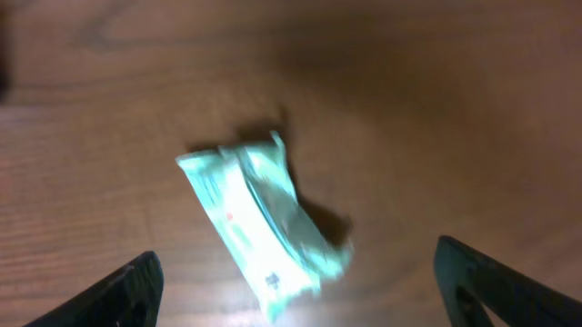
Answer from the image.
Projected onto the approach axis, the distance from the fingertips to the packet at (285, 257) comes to 9.6 cm.
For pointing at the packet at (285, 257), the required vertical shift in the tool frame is down.
